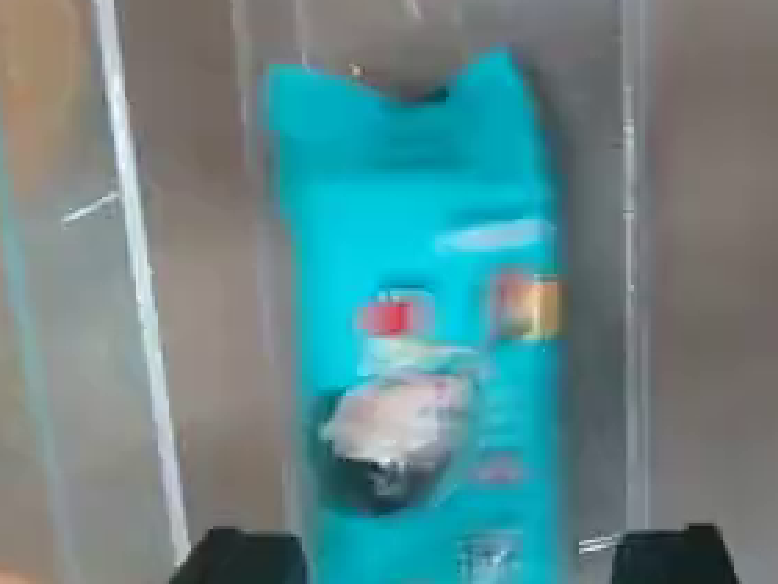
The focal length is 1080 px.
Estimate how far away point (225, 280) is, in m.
0.247
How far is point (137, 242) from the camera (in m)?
0.247
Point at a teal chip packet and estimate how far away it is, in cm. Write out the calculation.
Location: (416, 203)
Edges: (298, 385), (554, 369)
Span in pixels = sqrt((554 - 298)^2 + (385 - 369)^2) = 256 px
Actual span ≈ 4.6 cm
Depth = focal length * actual span / span in pixels = 1080 * 4.6 / 256 = 19.4 cm
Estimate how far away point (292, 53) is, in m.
0.230
